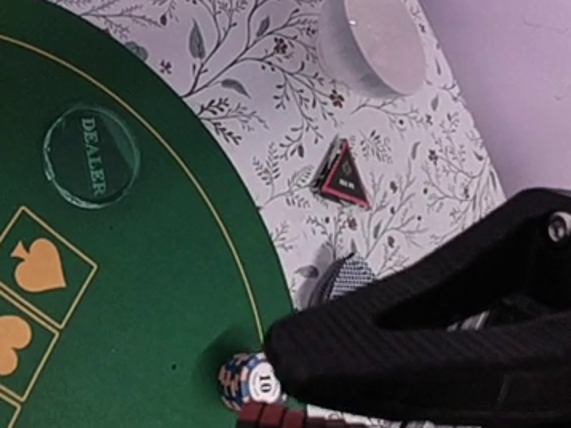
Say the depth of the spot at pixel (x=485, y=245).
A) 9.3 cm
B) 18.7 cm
A)
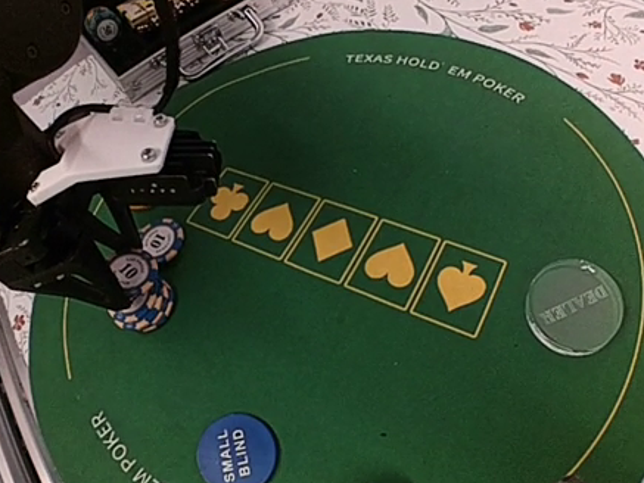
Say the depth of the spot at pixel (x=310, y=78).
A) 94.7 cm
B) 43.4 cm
B)
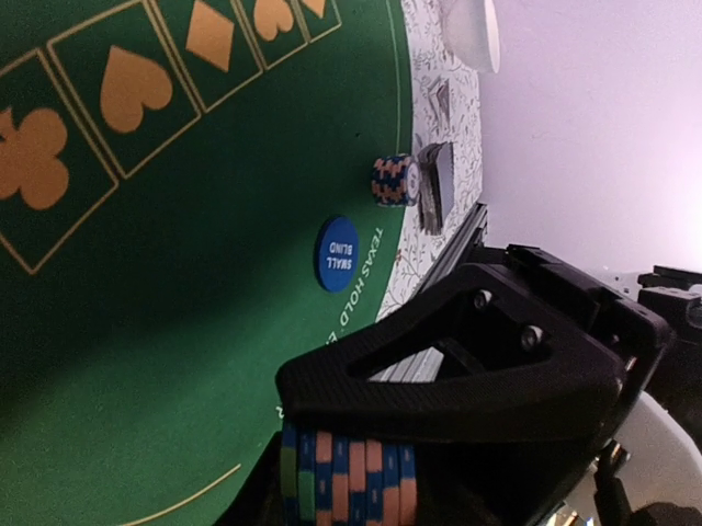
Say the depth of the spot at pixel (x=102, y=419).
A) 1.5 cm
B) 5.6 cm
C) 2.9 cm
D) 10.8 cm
D)
